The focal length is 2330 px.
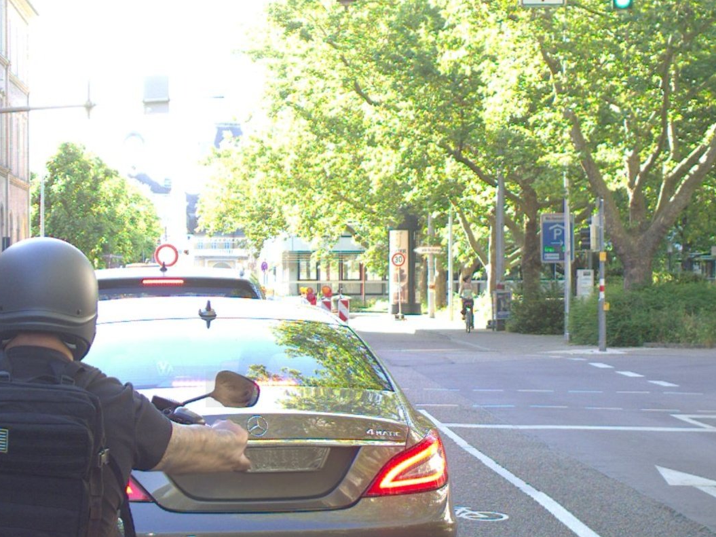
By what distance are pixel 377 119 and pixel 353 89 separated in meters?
1.28

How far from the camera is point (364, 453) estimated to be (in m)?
8.78

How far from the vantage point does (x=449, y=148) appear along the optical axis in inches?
3084

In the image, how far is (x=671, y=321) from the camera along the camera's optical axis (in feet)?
180

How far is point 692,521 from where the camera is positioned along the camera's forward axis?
1520 centimetres

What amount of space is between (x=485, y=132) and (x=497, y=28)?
11952 millimetres

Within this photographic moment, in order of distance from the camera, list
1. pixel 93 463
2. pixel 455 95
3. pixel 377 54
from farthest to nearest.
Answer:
1. pixel 377 54
2. pixel 455 95
3. pixel 93 463

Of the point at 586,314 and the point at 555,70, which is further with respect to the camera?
the point at 586,314

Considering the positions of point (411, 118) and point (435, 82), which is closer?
point (435, 82)

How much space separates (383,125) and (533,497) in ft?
196

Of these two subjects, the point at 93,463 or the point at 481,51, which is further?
the point at 481,51

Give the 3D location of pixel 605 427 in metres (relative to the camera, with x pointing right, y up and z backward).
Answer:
(2.65, -1.69, -24.99)

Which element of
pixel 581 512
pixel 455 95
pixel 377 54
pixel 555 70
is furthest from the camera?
pixel 377 54

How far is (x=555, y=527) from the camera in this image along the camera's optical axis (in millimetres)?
14603

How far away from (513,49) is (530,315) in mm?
16629

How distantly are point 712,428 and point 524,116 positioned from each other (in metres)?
34.7

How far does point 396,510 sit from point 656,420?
17.9m

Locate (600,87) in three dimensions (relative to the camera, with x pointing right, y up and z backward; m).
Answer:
(6.09, 4.53, -58.93)

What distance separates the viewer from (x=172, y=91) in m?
51.9

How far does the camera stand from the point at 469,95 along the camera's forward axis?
231 ft

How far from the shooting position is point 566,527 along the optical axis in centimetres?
1460

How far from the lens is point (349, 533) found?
342 inches

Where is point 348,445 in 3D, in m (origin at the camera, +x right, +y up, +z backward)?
(-0.04, -0.67, -8.86)
